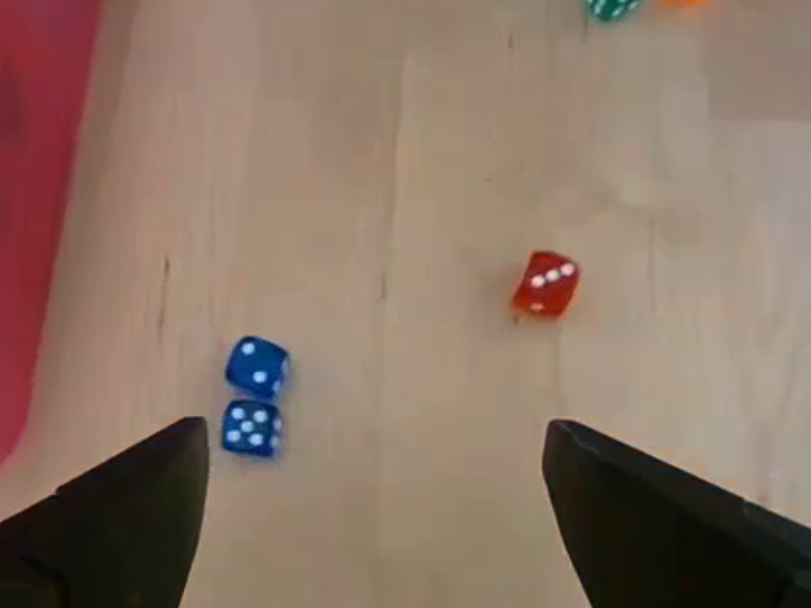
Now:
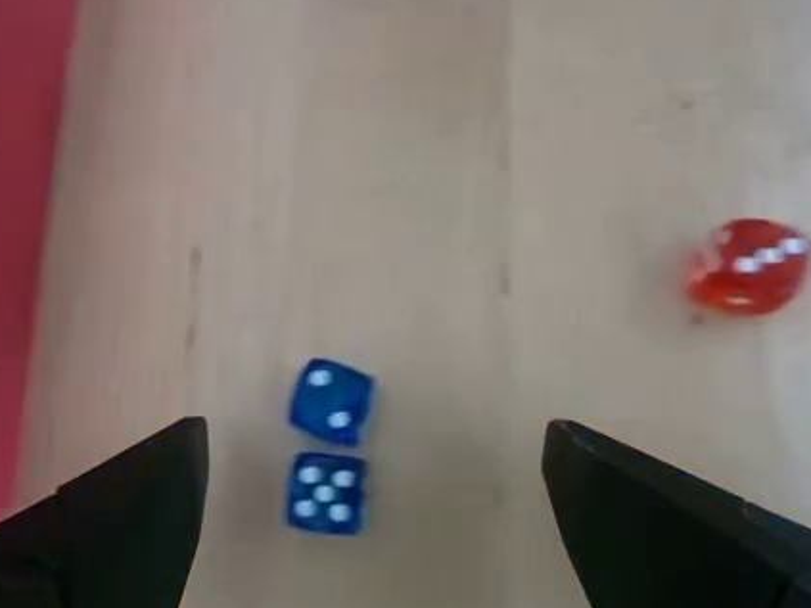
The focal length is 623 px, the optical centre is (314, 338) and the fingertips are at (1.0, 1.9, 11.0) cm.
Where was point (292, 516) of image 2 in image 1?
[225, 442]
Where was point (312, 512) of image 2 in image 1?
[238, 438]
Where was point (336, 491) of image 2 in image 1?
[255, 425]
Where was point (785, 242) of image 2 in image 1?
[561, 266]
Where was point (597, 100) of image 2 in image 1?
[457, 166]
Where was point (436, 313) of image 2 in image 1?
[335, 310]
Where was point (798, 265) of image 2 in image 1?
[570, 282]
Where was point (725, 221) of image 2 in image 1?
[531, 252]
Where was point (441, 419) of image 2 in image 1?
[335, 382]
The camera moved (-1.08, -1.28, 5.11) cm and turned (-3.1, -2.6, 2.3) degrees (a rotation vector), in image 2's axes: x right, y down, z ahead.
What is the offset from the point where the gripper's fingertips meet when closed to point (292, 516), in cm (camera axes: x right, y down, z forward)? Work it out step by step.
Same point in image 1: (225, 442)
Lens distortion: small
With the camera's turn undone = (225, 442) rotated by (3.1, 2.6, -2.3) degrees = (258, 410)
Parallax in y = 410 - 516 = -106 px
Pixels from centre = 410 - 338 = 72 px
Depth = (focal length × move down - pixels from centre × move ahead) / parallax = (623 × (-1.28) - 72 × 5.11) / (-106) = (-797.44 - 367.92) / (-106) = -1165.36 / (-106) = 11.0 cm
Right of the camera = (x - centre x) × depth / focal length = (292 - 314) × 11.0 / 623 = -0.4 cm
Down from the camera = (y - centre y) × depth / focal length = (516 - 338) × 11.0 / 623 = 3.1 cm
From the fingertips = (right, down, depth) - fingertips = (-0.4, 3.1, 11.0) - (1.0, 1.9, 11.0) = (-1.4, 1.2, 0.0) cm
Would closing now pinch that exact spot? maybe
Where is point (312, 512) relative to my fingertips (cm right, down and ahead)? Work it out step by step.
Same point in image 1: (238, 438)
Lens distortion: small
With the camera's turn undone = (238, 438) rotated by (3.1, 2.6, -2.3) degrees = (270, 406)
Parallax in y = 406 - 512 = -106 px
Pixels from centre = 406 - 338 = 68 px
Depth = (focal length × move down - pixels from centre × move ahead) / parallax = (623 × (-1.28) - 68 × 5.11) / (-106) = (-797.44 - 347.48) / (-106) = -1144.92 / (-106) = 10.8 cm
Right of the camera = (x - centre x) × depth / focal length = (312 - 314) × 10.8 / 623 = 0.0 cm
Down from the camera = (y - centre y) × depth / focal length = (512 - 338) × 10.8 / 623 = 3.0 cm
From the fingertips = (right, down, depth) - fingertips = (0.0, 3.0, 10.8) - (1.0, 1.9, 11.0) = (-1.0, 1.1, -0.2) cm
Would closing now pinch that exact spot? yes
